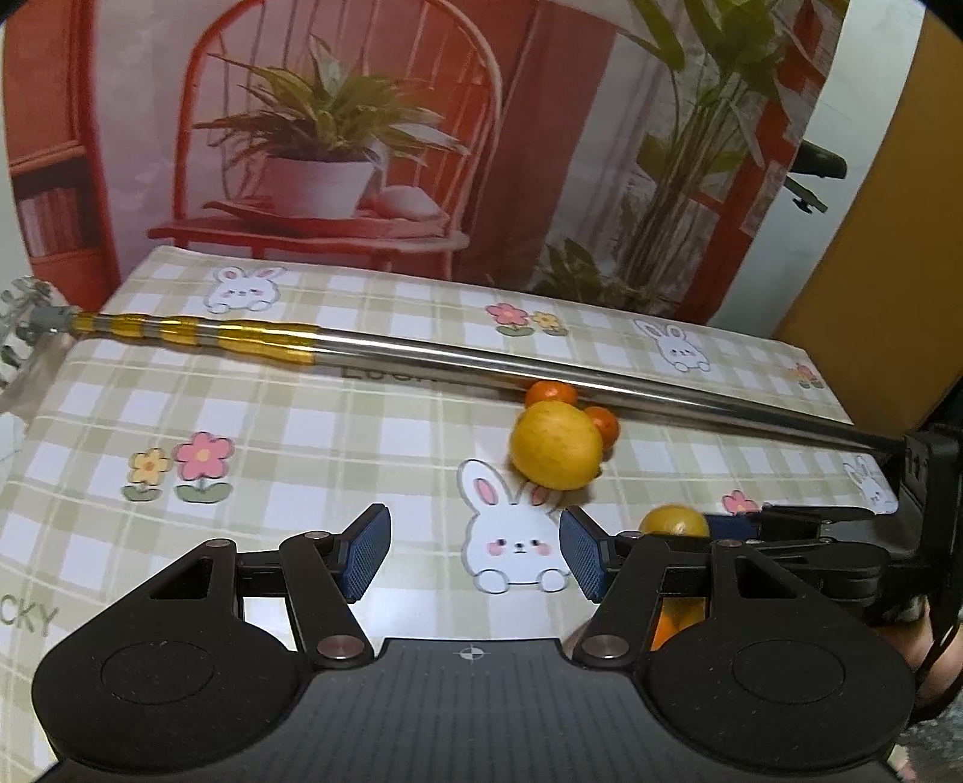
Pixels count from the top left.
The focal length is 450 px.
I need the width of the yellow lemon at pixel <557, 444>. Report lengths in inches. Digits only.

2.4

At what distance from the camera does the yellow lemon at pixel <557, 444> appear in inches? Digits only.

10.7

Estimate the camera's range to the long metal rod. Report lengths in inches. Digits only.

12.4

